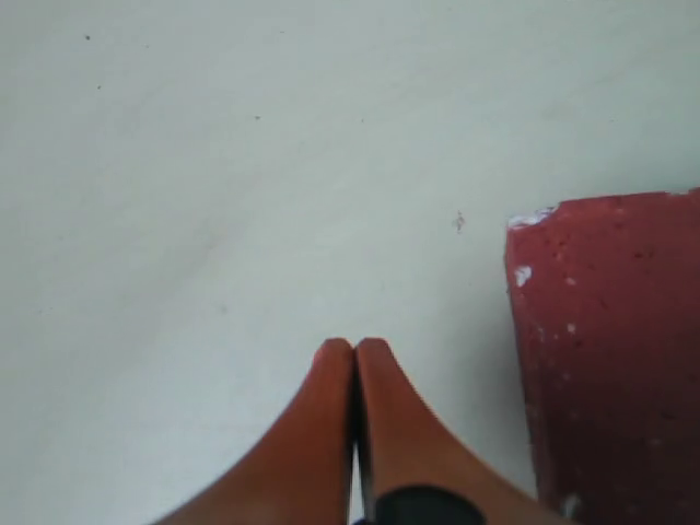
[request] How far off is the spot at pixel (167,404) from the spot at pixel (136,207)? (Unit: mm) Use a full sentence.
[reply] In the real scene, the spot at pixel (136,207) and the spot at pixel (167,404) are separated by 84 millimeters, point to point.
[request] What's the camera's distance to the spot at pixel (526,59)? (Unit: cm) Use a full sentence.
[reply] From the viewpoint of this photo, the spot at pixel (526,59) is 20.7 centimeters away.
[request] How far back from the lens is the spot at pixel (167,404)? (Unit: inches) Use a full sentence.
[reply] The spot at pixel (167,404) sits 7.8 inches from the camera.
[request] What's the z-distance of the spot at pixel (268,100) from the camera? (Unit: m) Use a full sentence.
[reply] In camera coordinates, the spot at pixel (268,100) has a depth of 0.231 meters.
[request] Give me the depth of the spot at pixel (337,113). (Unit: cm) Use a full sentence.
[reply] Seen from the camera, the spot at pixel (337,113) lies at a depth of 22.0 centimeters.
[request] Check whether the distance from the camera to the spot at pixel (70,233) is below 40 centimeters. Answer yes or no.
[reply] yes
